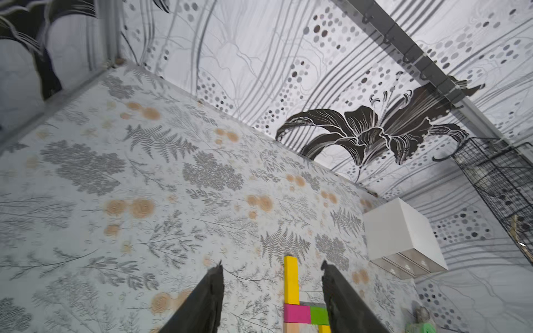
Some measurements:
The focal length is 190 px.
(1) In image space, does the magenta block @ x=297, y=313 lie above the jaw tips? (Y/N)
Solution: N
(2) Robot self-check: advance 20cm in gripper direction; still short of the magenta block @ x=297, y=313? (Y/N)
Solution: N
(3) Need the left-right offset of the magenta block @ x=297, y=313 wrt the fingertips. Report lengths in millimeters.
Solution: 59mm to the right
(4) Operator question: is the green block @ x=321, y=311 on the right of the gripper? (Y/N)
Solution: Y
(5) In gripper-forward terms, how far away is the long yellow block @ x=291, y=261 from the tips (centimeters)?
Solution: 24.3cm
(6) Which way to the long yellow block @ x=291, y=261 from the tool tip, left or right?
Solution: right
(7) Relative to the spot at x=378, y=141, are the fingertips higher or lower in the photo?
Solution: lower
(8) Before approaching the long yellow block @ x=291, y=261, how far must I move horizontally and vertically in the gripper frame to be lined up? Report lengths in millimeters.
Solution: 54mm to the right, 303mm down
